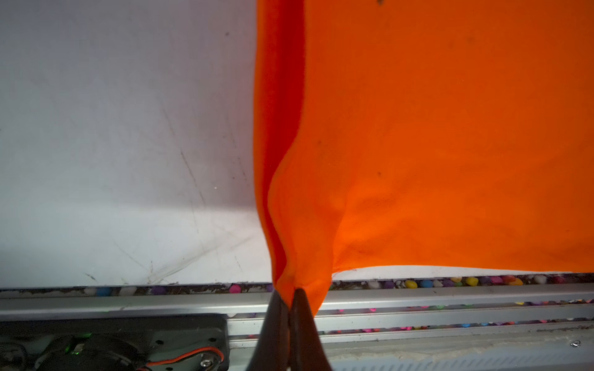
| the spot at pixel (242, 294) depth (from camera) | 17.1 cm |
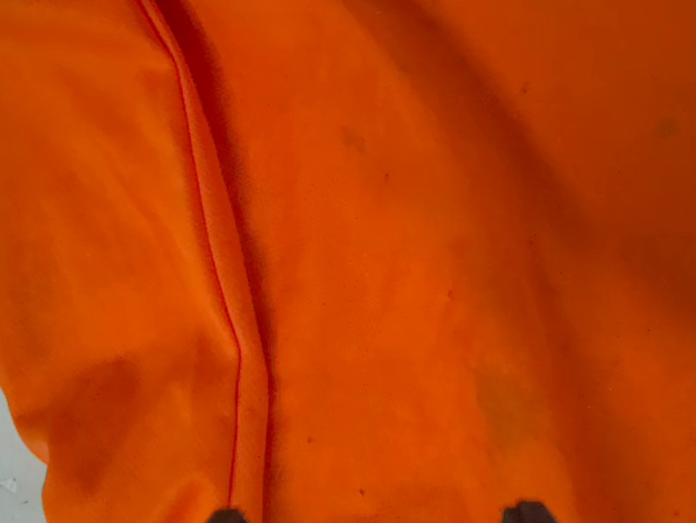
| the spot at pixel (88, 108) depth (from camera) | 20.5 cm |
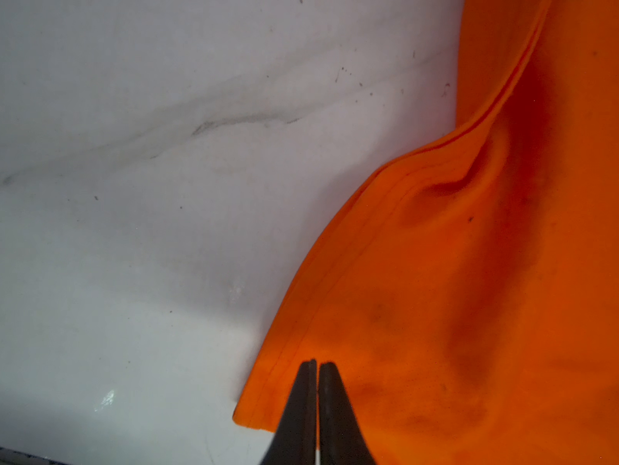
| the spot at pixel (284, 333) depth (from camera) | 12.9 cm |
